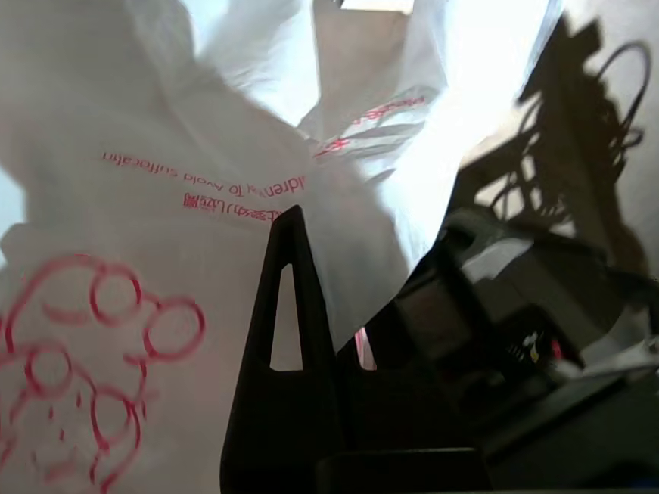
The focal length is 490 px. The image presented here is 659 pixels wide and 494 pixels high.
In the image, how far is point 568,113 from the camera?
74.1cm

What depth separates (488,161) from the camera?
732 millimetres

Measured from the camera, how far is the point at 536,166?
76.1 centimetres

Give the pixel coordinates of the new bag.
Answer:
(85, 282)

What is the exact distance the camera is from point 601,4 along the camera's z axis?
2.261 feet

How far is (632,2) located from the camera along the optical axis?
0.70 m

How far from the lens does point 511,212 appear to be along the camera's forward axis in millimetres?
771
